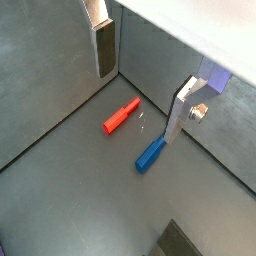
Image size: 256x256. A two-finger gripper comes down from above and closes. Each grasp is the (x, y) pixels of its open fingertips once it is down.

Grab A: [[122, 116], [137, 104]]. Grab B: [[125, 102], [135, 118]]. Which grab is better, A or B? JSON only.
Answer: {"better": "B", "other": "too_narrow"}

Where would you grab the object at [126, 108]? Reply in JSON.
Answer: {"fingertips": [[118, 103], [135, 125]]}

